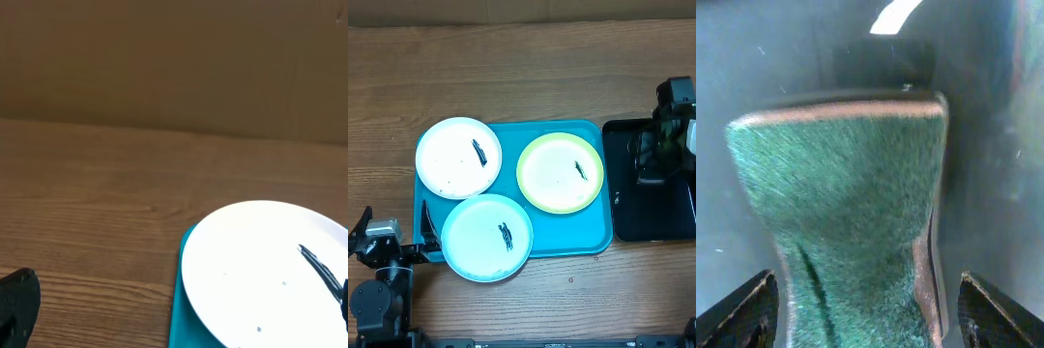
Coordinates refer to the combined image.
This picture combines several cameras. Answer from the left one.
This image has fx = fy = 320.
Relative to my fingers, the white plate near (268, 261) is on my right.
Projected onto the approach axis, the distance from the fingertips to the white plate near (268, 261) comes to 0.177 metres.
